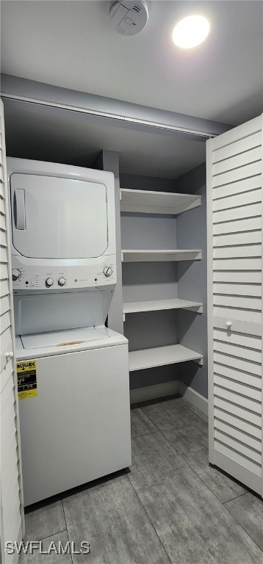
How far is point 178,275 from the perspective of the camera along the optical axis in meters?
2.99

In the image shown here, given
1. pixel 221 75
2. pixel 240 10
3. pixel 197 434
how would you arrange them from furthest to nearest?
pixel 197 434
pixel 221 75
pixel 240 10

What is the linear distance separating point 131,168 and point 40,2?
1651mm

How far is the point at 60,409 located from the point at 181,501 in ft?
2.97

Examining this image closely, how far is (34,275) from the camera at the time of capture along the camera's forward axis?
1.69 m

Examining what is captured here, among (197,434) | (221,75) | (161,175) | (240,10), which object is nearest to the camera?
(240,10)

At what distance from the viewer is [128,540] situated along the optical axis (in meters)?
1.41

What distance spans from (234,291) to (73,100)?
4.61 feet

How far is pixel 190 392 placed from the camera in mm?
2814

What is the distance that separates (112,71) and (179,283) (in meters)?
2.03

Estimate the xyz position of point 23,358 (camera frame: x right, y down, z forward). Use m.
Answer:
(-0.59, 0.42, 1.52)

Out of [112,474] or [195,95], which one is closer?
[195,95]

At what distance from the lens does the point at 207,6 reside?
1.00 m

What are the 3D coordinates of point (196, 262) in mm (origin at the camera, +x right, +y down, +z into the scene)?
(625, -187, 2666)

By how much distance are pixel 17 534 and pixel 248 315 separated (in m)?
1.60

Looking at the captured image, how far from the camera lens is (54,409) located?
1606 millimetres

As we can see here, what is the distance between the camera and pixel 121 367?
1806mm

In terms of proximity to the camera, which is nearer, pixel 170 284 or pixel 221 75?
pixel 221 75

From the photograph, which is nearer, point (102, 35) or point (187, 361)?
point (102, 35)

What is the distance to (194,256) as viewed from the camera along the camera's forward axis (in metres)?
2.66

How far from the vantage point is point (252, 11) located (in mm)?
1024

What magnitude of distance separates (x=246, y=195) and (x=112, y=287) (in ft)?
3.57

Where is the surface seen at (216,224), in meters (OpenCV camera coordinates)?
(0.55, -0.37, 1.80)
